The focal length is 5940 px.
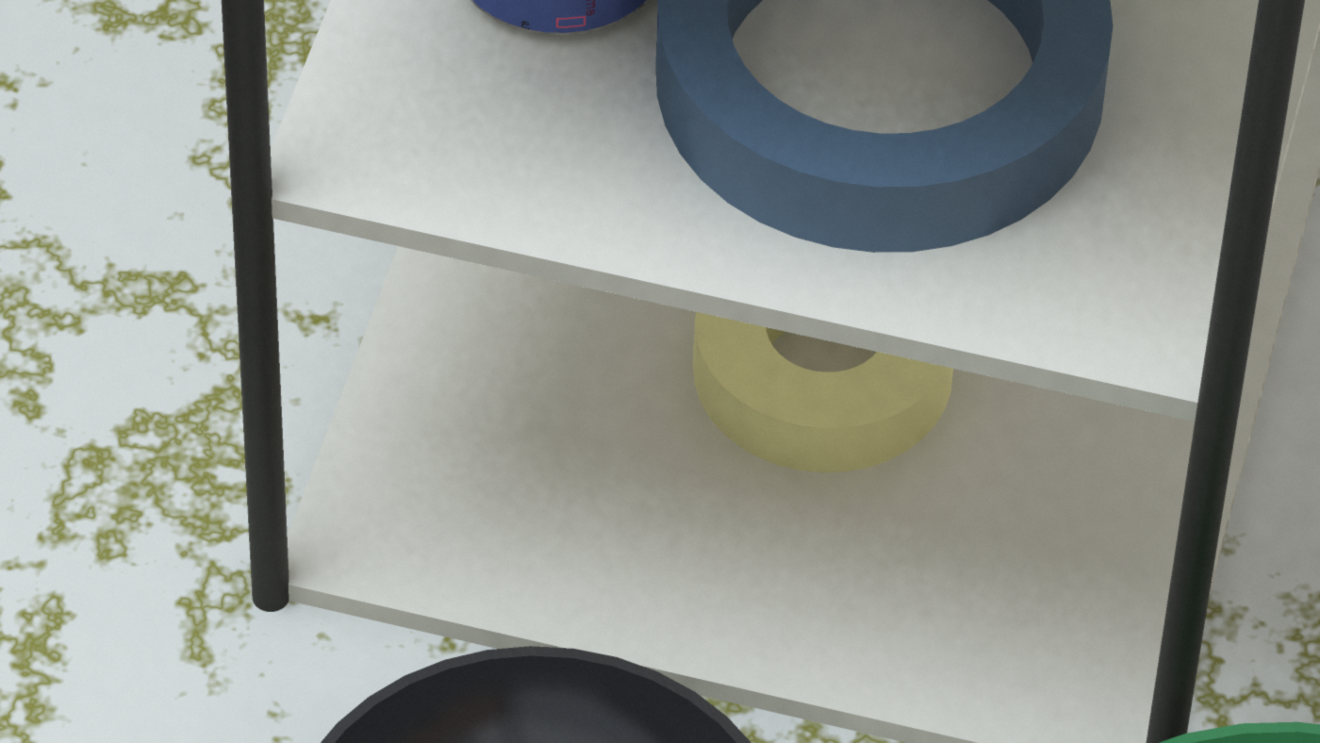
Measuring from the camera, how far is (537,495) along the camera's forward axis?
1.553m

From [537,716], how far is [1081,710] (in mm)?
140

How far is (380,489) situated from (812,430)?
114 millimetres

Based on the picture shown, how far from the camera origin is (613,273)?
1.401 meters

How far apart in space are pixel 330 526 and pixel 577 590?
0.067m

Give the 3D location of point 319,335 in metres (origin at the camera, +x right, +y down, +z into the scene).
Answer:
(-0.092, -0.010, 1.594)

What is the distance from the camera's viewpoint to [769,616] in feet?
5.022

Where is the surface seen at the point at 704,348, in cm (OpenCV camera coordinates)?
(1.2, -0.6, 156.1)

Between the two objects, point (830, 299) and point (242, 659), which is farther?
point (242, 659)

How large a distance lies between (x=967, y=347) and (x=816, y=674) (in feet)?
0.517

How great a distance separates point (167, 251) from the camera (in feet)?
5.287

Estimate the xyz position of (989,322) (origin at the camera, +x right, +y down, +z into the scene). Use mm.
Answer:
(77, -11, 1394)

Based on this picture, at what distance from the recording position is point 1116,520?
1.553 m

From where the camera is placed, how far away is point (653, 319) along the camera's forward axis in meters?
1.591

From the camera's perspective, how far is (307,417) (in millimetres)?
1577

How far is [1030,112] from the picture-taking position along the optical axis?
1403mm

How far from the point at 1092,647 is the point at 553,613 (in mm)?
139

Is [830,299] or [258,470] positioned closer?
[830,299]

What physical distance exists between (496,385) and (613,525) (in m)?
0.056

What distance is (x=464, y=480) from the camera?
155.6 cm
